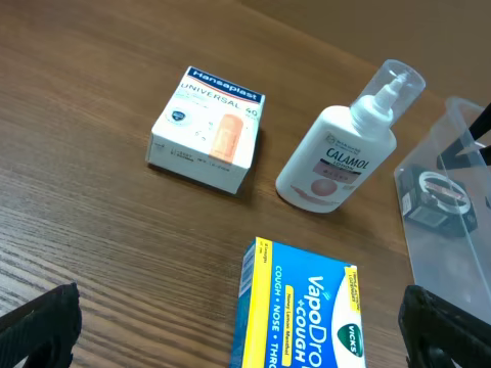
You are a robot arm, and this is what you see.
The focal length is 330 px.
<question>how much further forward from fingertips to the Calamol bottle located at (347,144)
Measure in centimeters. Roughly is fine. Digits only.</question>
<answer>16</answer>
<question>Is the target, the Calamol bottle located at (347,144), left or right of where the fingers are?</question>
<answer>right</answer>
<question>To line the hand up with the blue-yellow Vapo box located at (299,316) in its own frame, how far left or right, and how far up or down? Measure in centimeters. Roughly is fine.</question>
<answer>4 to the right, 9 down</answer>
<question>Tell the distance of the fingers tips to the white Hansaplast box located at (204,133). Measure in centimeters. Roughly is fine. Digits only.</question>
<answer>19</answer>
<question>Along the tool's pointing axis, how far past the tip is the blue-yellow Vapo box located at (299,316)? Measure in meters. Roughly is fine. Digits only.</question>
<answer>0.08</answer>
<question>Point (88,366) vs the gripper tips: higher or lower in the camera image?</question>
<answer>lower</answer>
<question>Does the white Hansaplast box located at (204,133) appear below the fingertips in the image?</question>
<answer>no</answer>
